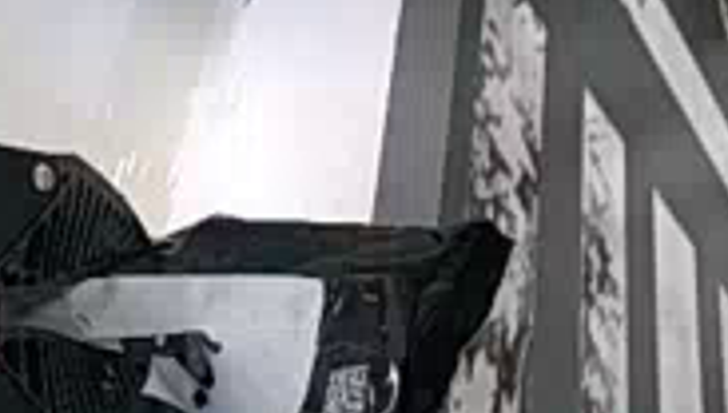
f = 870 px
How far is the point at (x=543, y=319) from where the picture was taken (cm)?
253.0 centimeters
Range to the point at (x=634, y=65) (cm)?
393.8 centimeters
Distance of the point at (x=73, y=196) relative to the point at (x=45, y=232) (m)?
0.011 meters
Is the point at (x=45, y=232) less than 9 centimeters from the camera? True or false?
false
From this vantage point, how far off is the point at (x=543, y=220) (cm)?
269.9 centimeters
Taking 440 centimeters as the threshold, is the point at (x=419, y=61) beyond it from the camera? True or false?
false
